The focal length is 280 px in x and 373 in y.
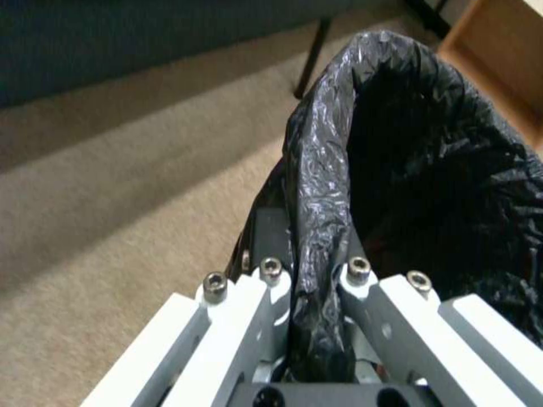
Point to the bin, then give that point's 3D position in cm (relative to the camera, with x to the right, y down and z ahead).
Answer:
(430, 170), at (11.9, -1.7, 20.3)

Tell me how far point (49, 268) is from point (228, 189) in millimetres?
268

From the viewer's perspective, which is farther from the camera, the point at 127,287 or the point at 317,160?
the point at 127,287

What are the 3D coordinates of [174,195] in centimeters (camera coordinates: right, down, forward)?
(-15.8, -0.8, 45.6)

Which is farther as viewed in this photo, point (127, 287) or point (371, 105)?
point (127, 287)

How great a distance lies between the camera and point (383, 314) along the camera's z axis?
0.08 m

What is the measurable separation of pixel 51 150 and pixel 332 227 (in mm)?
471

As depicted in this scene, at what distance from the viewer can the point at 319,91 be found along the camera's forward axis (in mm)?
133

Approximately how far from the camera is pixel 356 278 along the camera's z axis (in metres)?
0.09

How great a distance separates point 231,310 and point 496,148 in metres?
0.20

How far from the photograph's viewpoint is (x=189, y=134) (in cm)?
52.0

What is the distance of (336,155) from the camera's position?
0.12 metres

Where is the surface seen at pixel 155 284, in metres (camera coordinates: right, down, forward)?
(-0.161, 0.088, 0.388)

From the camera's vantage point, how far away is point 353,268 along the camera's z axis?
0.09m

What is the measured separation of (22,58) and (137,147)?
0.27m

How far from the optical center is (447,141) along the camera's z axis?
0.19m

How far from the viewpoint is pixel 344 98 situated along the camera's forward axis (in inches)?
5.43
